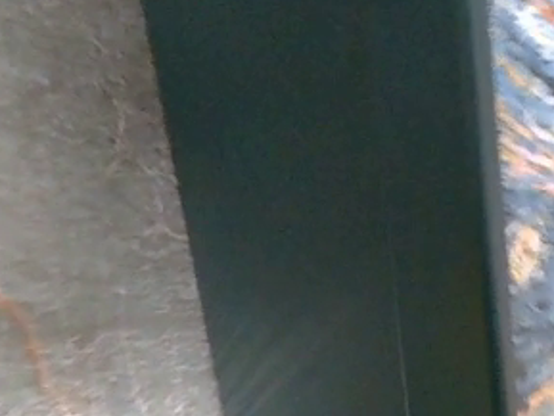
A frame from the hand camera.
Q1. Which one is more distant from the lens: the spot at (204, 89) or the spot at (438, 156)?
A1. spot at (204, 89)

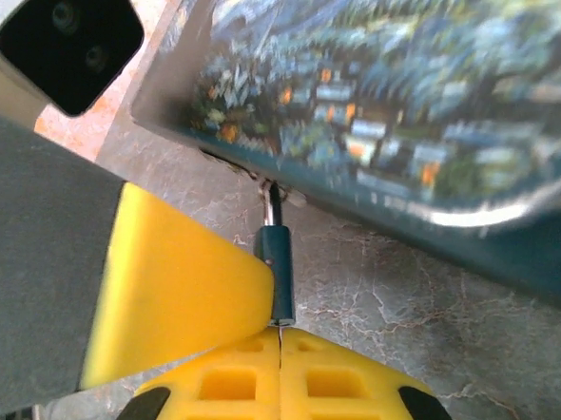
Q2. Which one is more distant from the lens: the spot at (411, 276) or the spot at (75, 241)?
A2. spot at (411, 276)

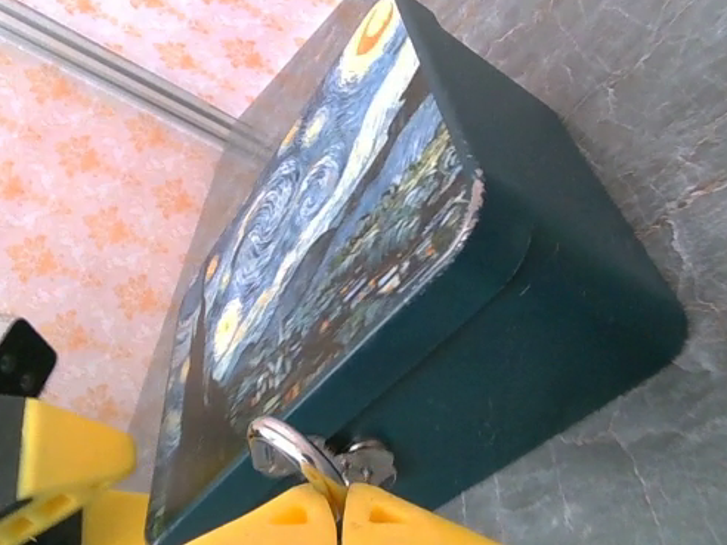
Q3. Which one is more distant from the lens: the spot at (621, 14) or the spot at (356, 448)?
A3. spot at (621, 14)

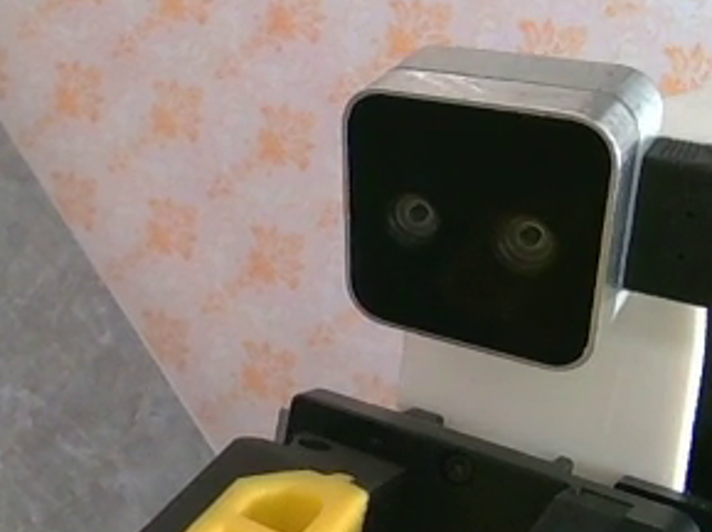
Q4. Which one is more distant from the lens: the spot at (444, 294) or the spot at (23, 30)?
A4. spot at (23, 30)

